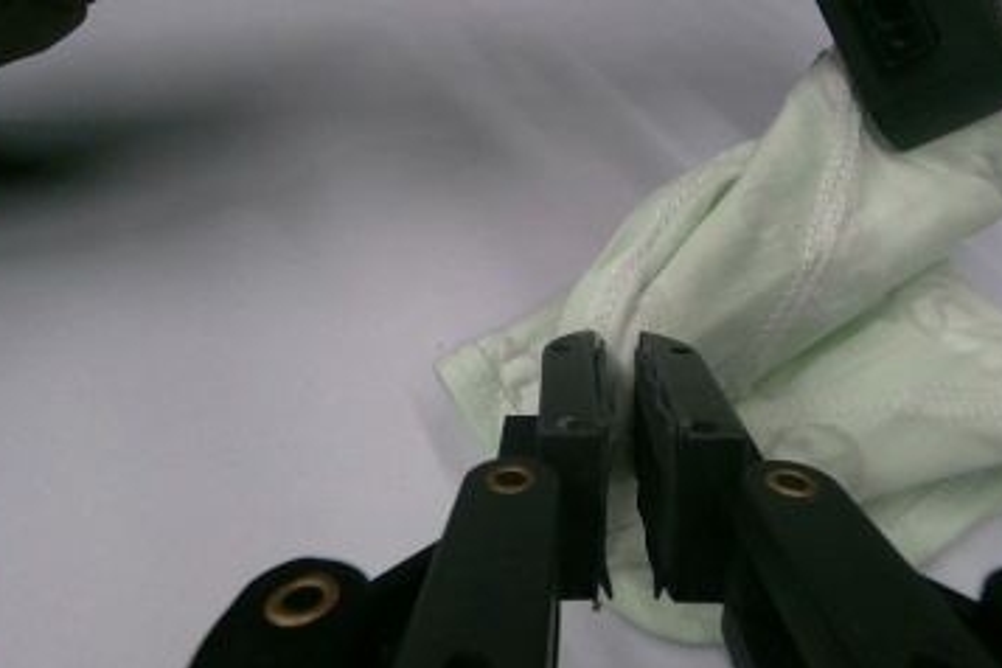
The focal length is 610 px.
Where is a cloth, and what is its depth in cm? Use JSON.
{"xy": [773, 262], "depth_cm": 9.6}
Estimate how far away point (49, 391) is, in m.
0.178
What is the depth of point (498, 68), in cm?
23.7
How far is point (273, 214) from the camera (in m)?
0.208
